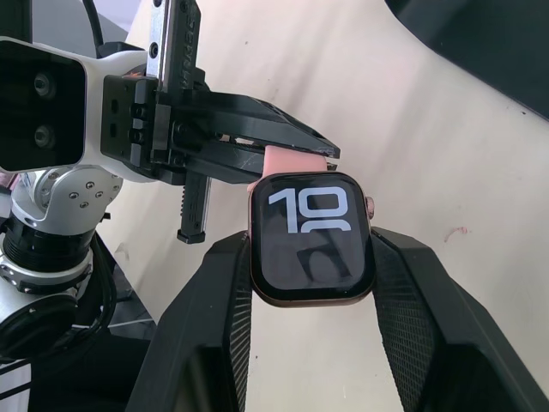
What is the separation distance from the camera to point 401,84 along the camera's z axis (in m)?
0.199

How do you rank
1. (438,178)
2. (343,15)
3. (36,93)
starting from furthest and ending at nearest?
(343,15) → (438,178) → (36,93)

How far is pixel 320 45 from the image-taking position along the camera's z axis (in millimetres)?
259

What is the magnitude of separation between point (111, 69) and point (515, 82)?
18.2cm

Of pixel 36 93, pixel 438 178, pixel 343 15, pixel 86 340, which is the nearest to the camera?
pixel 36 93

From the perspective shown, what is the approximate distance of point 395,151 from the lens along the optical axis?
7.49 inches

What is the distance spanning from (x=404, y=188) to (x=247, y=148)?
0.314ft

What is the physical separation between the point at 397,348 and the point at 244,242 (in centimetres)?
4.4

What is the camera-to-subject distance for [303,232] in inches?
3.74

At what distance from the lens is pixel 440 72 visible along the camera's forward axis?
0.602 ft

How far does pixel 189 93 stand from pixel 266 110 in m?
0.039

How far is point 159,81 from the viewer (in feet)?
0.443

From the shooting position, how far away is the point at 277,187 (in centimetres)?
10.2

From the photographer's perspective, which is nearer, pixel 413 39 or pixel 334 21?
pixel 413 39

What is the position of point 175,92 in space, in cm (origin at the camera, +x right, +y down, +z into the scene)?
(-4.0, -4.6, 13.7)

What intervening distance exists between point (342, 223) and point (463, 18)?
151 millimetres

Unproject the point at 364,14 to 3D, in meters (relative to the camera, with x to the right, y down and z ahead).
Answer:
(0.063, -0.135, 0.236)

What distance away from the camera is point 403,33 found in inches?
8.17

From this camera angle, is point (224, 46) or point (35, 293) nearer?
point (35, 293)

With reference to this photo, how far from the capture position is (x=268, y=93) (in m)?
0.289

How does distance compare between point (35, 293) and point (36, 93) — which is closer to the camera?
point (36, 93)

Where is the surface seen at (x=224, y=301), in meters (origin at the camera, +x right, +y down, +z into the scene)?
(-0.010, 0.019, 0.066)

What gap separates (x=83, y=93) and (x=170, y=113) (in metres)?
0.039
